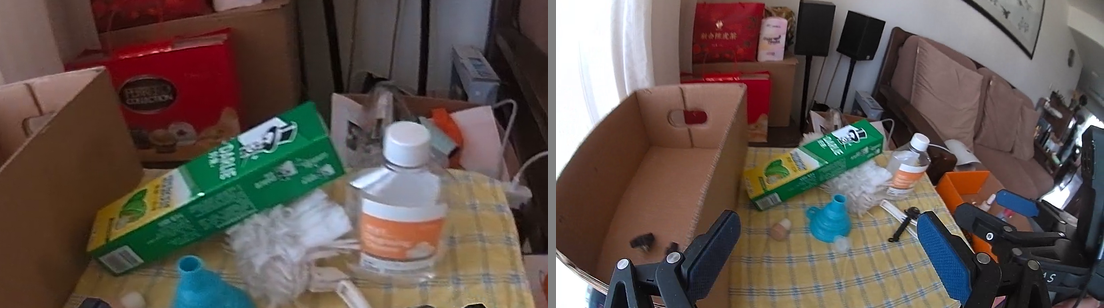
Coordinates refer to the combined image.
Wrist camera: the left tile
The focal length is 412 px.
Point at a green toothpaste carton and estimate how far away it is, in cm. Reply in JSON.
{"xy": [215, 189], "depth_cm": 31.4}
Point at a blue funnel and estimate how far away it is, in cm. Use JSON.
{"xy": [208, 300], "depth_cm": 28.0}
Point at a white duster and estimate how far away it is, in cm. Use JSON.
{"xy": [286, 249], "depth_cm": 30.5}
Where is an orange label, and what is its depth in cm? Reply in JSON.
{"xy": [401, 209], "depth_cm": 26.6}
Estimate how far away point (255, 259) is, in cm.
30.6
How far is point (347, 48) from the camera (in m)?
1.013
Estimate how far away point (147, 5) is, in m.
0.687
